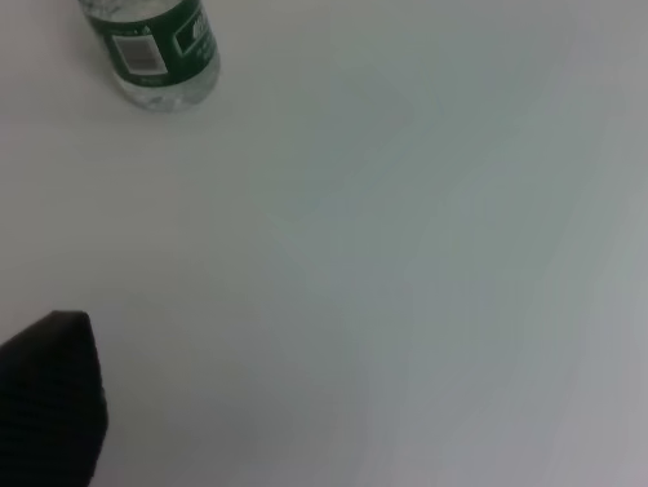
**In the camera view, is neither 'the gripper is left of the green label at (164, 48)' nor 'the green label at (164, 48) is right of the gripper' false?
[A] yes
[B] no**
B

**If horizontal pixel positions are counted from the image's left edge, is the green label at (164, 48)'s value larger or smaller than the gripper's?
[A] larger
[B] smaller**
B

